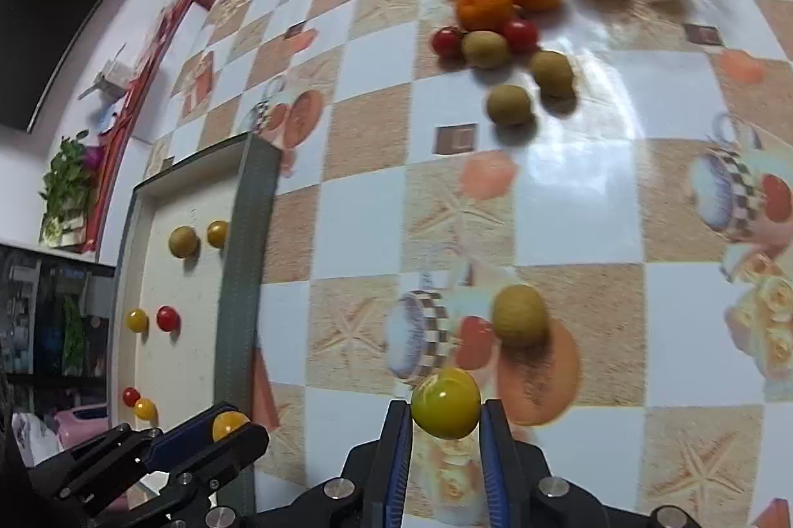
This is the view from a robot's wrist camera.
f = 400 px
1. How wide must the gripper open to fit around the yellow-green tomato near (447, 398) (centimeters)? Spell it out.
two centimetres
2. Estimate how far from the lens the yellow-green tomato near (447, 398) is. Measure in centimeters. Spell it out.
eleven centimetres
